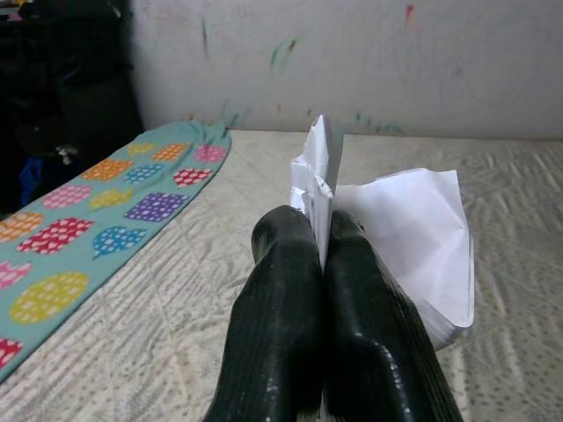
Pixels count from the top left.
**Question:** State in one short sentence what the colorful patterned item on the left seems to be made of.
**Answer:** It seems to be made of fabric.

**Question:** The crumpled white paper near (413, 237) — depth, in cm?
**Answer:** 11 cm

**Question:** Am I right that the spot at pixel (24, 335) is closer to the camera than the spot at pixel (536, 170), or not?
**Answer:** Yes

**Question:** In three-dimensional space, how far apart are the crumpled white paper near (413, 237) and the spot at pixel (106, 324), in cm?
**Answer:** 67 cm

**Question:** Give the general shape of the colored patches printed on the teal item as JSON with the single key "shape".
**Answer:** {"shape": "oval"}

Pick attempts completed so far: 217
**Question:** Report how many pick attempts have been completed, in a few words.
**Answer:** 217 pick attempts

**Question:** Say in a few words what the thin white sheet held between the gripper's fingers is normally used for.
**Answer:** writing, drawing or printing on

